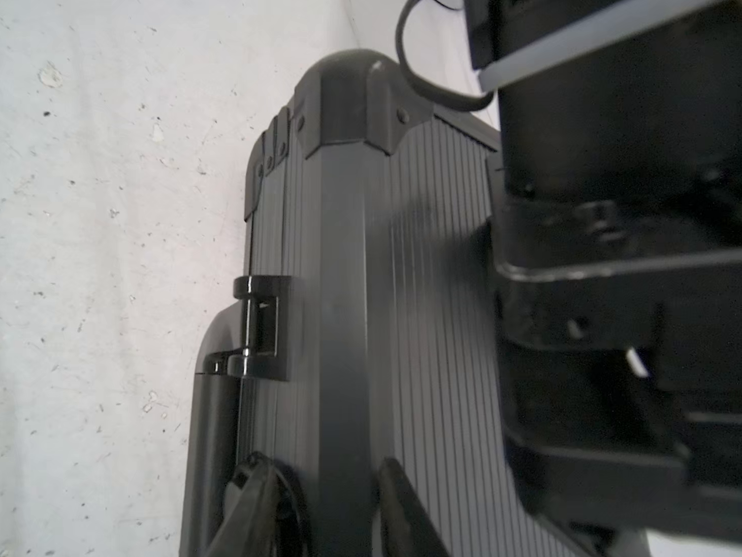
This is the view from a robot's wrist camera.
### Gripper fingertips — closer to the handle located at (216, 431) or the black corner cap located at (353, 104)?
Closer one's the handle.

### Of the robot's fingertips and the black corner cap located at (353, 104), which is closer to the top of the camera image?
The black corner cap located at (353, 104) is closer to the top edge than the robot's fingertips.

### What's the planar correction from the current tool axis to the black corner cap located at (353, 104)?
Move the gripper 3 mm to the right and 88 mm up.

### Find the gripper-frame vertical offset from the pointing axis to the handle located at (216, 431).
The TCP, moving up or down in the gripper's frame to center on the handle located at (216, 431), needs to go 20 mm down.

